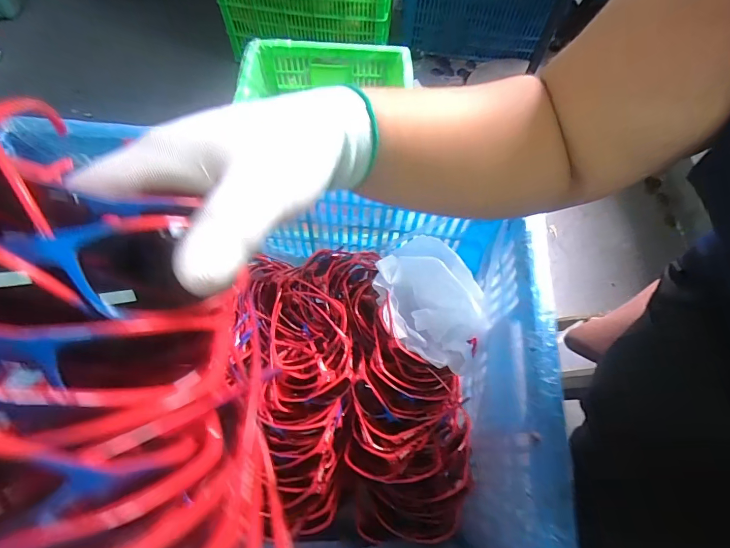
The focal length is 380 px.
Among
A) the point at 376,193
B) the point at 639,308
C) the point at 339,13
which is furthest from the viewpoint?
the point at 339,13

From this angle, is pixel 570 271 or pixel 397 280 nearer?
pixel 397 280

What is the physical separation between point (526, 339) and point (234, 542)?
32.1cm

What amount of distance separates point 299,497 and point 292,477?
0.106 feet

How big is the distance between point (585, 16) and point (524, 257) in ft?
5.434

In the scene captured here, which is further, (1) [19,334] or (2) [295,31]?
(2) [295,31]

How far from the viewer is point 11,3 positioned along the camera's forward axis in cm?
173.2

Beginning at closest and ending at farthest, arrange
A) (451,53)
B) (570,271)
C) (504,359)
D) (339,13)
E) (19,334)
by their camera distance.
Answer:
(19,334), (504,359), (570,271), (339,13), (451,53)

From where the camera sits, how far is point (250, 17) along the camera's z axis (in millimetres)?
1476

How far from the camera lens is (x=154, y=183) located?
174 mm

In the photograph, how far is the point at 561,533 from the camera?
0.305 meters

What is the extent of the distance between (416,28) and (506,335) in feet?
5.391

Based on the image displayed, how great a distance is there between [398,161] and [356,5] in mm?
1488

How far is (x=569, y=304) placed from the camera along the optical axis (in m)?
1.327

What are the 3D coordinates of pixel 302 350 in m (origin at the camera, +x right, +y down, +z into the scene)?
(-0.100, 0.123, 0.615)

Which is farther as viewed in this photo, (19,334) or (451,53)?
(451,53)

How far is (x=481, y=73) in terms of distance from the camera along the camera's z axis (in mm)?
1728

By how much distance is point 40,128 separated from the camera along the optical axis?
46.1 cm

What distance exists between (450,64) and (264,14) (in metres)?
0.830

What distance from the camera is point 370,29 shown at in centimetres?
152.2

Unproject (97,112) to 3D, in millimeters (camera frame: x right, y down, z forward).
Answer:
(-1398, -846, 2004)

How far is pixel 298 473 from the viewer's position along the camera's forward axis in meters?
0.508

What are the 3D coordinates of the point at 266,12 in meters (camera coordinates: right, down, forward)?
(-0.375, -0.993, 1.460)
